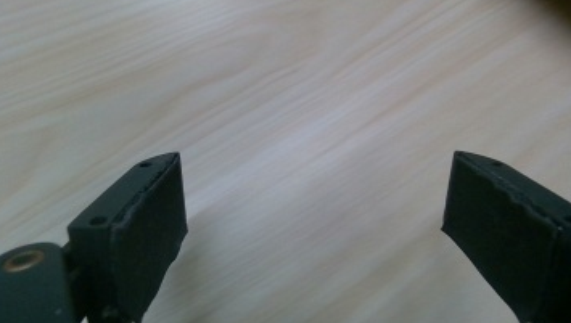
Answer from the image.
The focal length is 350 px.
The camera is separated from point (325, 23) by 7 inches.
Of point (562, 129) and point (240, 286), the one nearer the lens is point (240, 286).
The camera sees point (452, 254) at a depth of 5 inches.
In terms of distance to the camera, between point (457, 251) and point (465, 13) the larger belongs to point (465, 13).
The distance separating point (325, 23) and point (457, 251) is roughly 5 inches.
Along the camera's viewing axis, point (266, 179) is 5 inches out.
As the crow flies, point (562, 129) to point (465, 13) is 3 inches.
